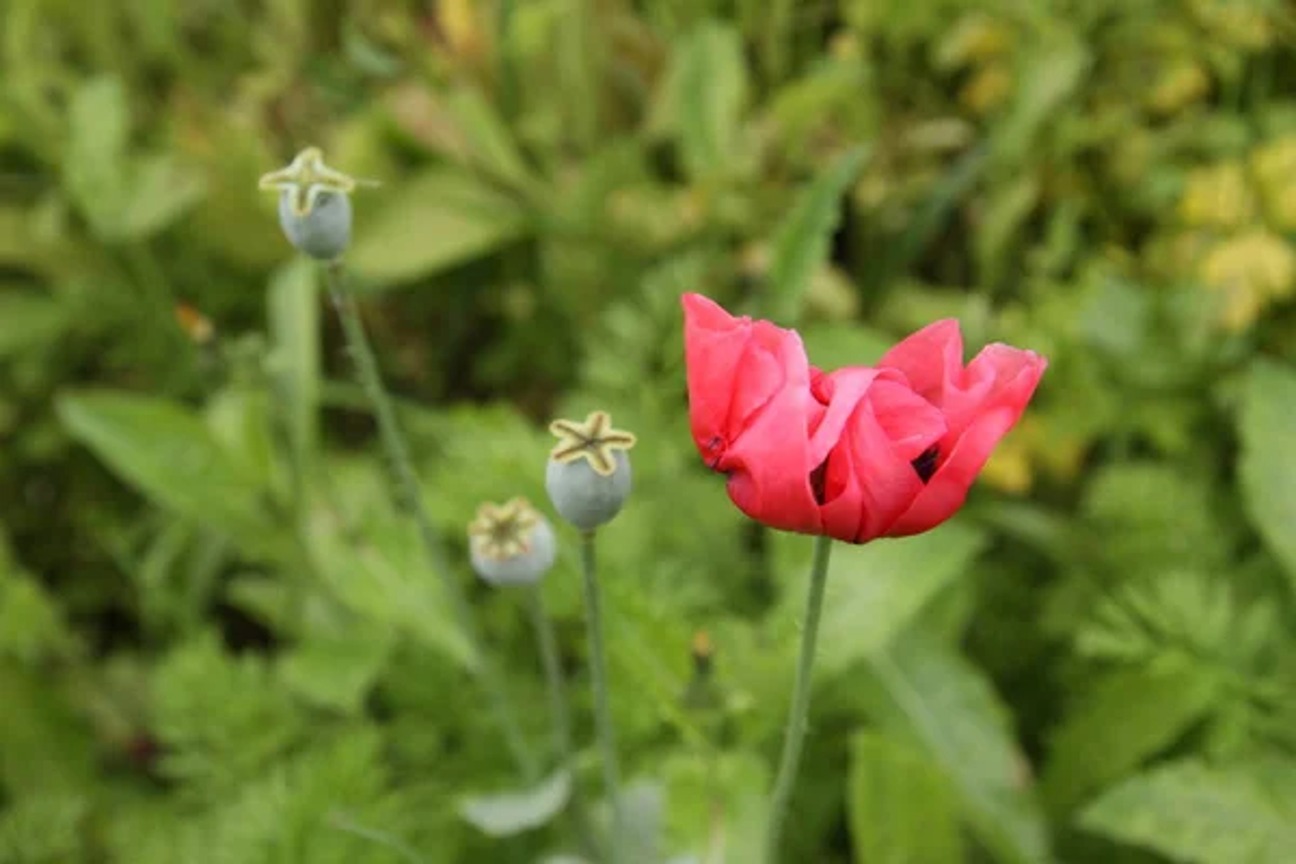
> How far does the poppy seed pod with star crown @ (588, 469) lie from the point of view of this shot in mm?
Maybe 400mm.
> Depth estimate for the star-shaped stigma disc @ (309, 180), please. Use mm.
418mm, roughly.
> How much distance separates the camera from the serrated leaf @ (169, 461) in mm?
Maybe 673mm.
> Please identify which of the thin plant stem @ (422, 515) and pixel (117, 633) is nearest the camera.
It's the thin plant stem @ (422, 515).
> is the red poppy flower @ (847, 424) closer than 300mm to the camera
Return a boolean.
false
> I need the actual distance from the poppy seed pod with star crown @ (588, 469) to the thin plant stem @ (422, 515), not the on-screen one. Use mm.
The distance is about 82mm.
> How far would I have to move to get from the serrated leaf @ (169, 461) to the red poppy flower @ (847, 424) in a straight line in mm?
Estimated: 363mm.
